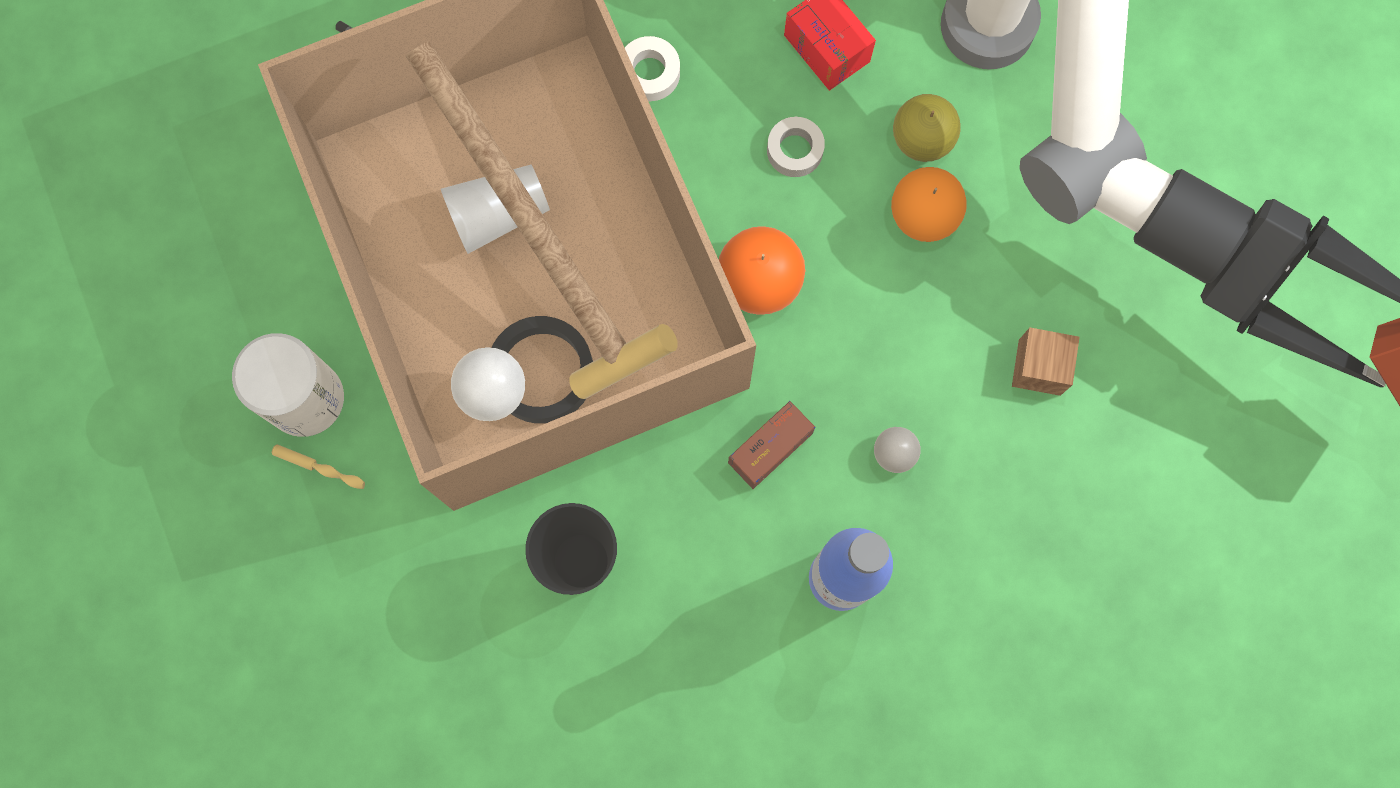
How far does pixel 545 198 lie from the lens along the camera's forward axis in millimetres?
1377

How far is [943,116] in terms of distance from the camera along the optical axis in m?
1.39

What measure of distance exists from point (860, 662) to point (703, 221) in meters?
0.45

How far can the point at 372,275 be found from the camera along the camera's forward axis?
1.41m

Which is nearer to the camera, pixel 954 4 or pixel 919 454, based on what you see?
pixel 919 454

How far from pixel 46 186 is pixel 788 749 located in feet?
2.94

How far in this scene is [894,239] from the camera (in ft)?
4.67

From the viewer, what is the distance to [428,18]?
1.31 metres

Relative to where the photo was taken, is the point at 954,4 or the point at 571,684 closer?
the point at 571,684

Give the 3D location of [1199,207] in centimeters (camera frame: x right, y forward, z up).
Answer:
(41.0, 120.5, 15.3)

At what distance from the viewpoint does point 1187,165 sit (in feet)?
4.72

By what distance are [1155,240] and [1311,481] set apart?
32.1 centimetres

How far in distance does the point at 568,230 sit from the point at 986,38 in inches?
17.63

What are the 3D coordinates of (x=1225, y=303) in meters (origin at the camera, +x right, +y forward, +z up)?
(0.445, 1.243, 0.077)

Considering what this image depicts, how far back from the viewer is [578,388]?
133.8 cm

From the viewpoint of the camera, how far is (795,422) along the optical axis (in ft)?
4.42
